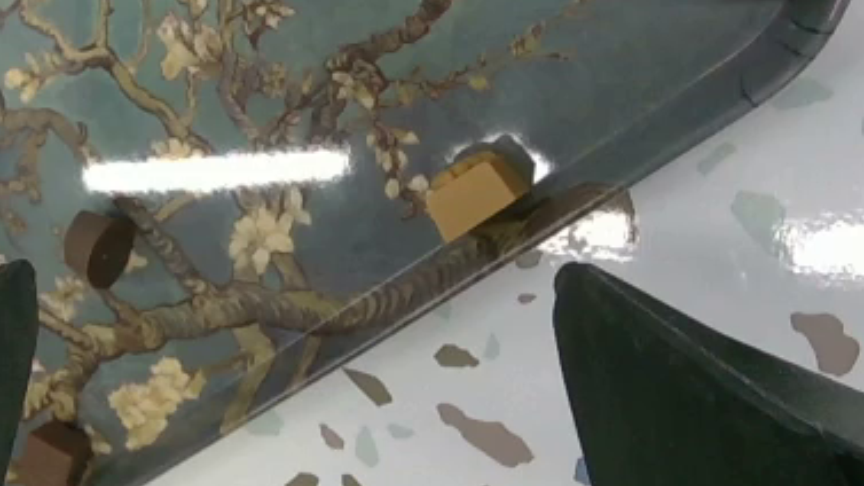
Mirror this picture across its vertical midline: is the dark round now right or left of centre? right
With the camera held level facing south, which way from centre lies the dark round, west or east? east
